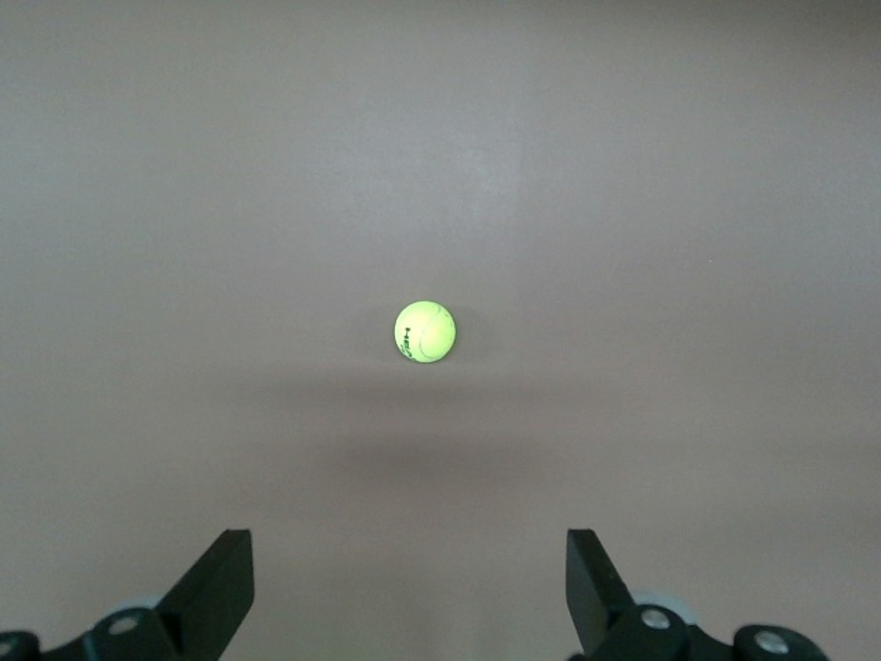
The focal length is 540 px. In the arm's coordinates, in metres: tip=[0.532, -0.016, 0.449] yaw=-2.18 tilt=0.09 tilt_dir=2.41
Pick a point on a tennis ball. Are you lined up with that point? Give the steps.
Tennis ball: pixel (423, 327)
Spot straight below the gripper: (438, 328)
Offset right in the picture ~ -0.016 m
Offset up in the picture ~ 0.004 m
Picture right, in the arm's axes = (cos(yaw), sin(yaw)) = (cos(-2.18), sin(-2.18)) = (-0.572, -0.820)
Picture up, in the arm's axes = (-sin(yaw), cos(yaw)) = (0.820, -0.572)
Move = offset right * picture right + offset up * picture up = -0.016 * (-0.572, -0.820) + 0.004 * (0.820, -0.572) = (0.012, 0.011) m
Goal = tip + move = (0.532, -0.016) + (0.012, 0.011) = (0.544, -0.005) m
Distance to move = sqrt(0.012**2 + 0.011**2) = 0.016 m
Lined up (within 0.02 m)? 0.016 < 0.02, so yes
